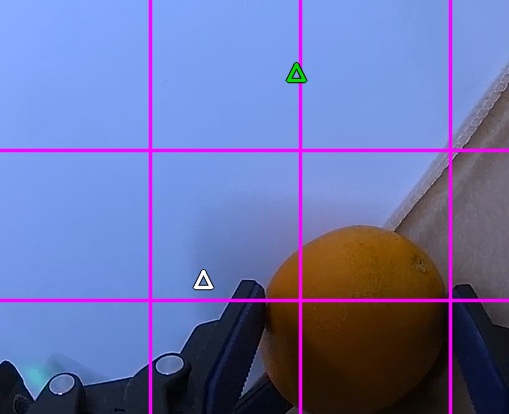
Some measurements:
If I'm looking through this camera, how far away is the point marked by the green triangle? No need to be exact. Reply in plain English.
Judging by eye, the point marked by the green triangle is 4 inches from the camera.
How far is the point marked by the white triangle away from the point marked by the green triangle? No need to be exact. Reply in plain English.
The vector from the point marked by the white triangle to the point marked by the green triangle has a length of 3 inches.
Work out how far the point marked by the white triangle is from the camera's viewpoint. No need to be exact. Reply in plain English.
In this image, the depth of the point marked by the white triangle is roughly 6 inches.
